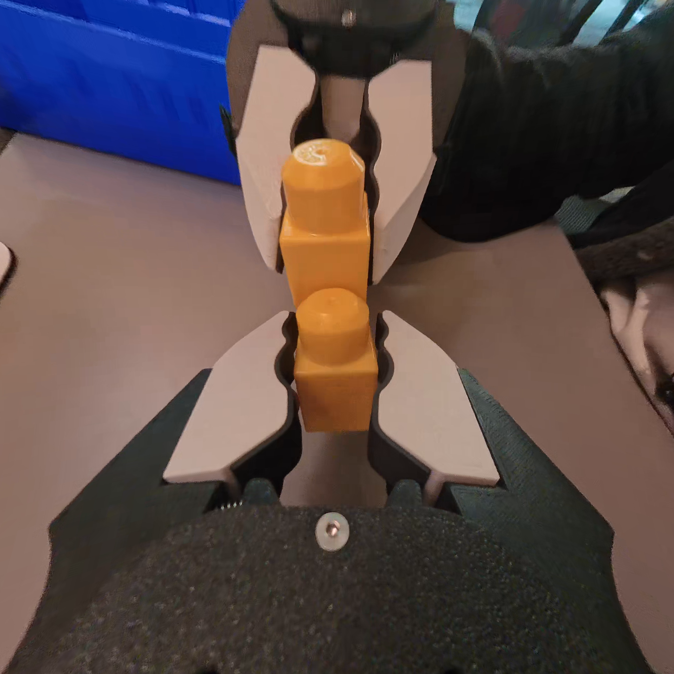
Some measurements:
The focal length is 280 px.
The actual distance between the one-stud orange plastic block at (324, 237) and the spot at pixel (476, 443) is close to 76 mm.
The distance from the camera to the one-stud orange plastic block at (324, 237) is 95 mm.
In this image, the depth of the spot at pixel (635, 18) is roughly 2170 mm.
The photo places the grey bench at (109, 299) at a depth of 213 mm.
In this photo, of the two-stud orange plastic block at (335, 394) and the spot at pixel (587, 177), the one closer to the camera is the two-stud orange plastic block at (335, 394).
